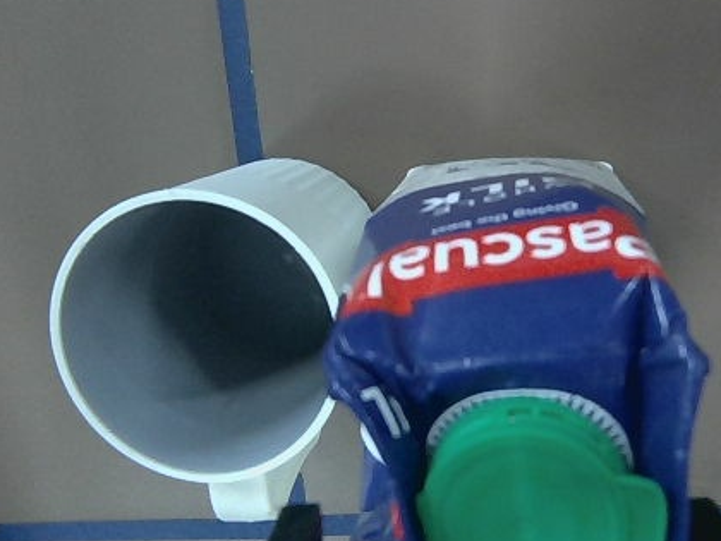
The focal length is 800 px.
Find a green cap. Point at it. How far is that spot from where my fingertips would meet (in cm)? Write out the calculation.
Where the fingertips would meet: at (494, 536), depth ≈ 16.0 cm
Green cap: at (541, 524), depth ≈ 11.2 cm
Forward = object depth - fingertip depth = 11.2 - 16.0 = -4.8 cm
Right of the fingertips ≈ 0.3 cm
Down from the fingertips ≈ -1.9 cm
Straight-line distance = √(forward² + right² + down²) = √((-4.8)² + 0.3² + (-1.9)²) = 5.2 cm
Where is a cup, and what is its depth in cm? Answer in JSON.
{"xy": [194, 296], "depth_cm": 30.1}
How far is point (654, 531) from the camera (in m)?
0.111
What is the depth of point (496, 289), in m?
0.125
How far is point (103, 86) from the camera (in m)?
0.300
